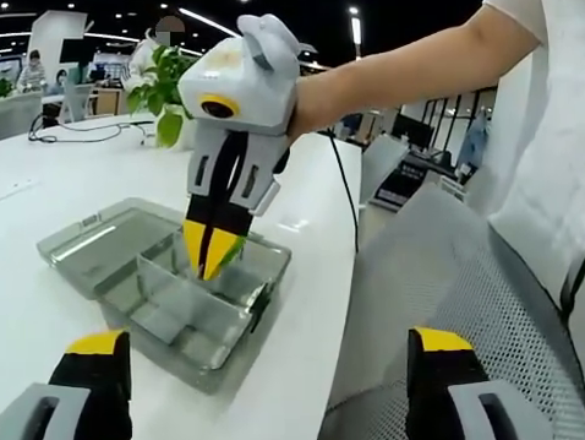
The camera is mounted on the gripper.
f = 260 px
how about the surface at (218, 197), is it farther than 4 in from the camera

Yes

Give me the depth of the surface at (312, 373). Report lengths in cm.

19.7 cm

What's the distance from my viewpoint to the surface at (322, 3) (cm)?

311.8 cm

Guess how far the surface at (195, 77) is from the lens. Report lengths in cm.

13.5 cm

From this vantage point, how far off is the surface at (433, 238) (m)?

0.268 m

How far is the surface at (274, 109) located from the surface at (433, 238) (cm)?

22.6 cm

